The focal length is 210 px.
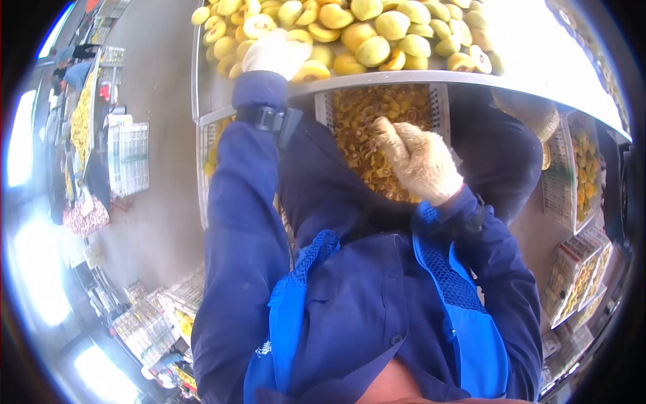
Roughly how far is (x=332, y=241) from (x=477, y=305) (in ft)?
0.91

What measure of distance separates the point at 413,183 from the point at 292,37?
0.36 metres

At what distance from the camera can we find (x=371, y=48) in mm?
284

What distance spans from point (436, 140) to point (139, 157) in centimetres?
172.3

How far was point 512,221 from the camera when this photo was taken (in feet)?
0.90

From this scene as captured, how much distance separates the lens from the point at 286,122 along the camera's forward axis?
0.32 metres

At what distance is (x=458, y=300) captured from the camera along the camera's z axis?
183 mm

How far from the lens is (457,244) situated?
278mm

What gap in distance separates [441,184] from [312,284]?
0.713 feet

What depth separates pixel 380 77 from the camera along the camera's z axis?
0.31 m

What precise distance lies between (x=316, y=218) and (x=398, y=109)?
1.384 ft

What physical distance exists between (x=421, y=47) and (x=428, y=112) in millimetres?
329

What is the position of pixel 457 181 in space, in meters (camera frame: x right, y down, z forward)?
(0.192, -0.024, 0.249)

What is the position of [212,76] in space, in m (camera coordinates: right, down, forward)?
(-0.296, -0.330, 0.429)

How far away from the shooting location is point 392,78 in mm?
303

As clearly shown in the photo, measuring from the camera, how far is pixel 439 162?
24.0 cm

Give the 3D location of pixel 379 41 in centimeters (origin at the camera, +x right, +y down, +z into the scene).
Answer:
(9.9, -27.5, 27.4)

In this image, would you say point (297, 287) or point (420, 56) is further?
point (420, 56)

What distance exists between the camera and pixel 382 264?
10.82 inches
